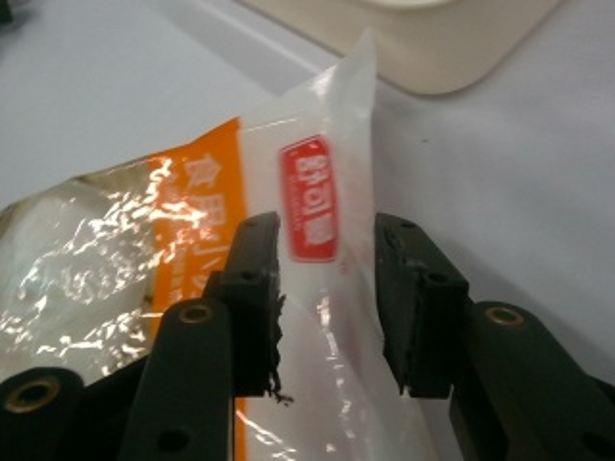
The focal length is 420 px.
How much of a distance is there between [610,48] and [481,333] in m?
0.146

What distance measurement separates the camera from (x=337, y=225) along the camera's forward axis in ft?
0.403

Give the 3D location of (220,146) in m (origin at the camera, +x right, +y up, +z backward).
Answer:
(-0.034, 0.033, -0.162)

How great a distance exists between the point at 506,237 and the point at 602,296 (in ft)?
0.102

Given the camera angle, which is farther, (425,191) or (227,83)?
(227,83)

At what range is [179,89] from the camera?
23.5cm

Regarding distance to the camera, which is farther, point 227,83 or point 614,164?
point 227,83

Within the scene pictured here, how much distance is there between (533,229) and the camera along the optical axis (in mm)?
142

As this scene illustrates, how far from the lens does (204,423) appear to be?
5.0 centimetres

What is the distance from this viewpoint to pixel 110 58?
0.892 feet

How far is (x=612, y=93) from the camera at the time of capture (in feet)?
0.495

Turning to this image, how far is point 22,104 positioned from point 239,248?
0.285 m

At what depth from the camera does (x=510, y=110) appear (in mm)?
161

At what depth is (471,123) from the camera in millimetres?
163

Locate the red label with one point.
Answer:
(310, 196)

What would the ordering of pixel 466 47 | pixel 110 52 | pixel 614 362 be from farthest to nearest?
pixel 110 52
pixel 466 47
pixel 614 362

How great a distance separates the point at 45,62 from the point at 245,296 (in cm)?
31.8

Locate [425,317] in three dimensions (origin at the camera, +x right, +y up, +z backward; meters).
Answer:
(0.021, -0.016, -0.077)
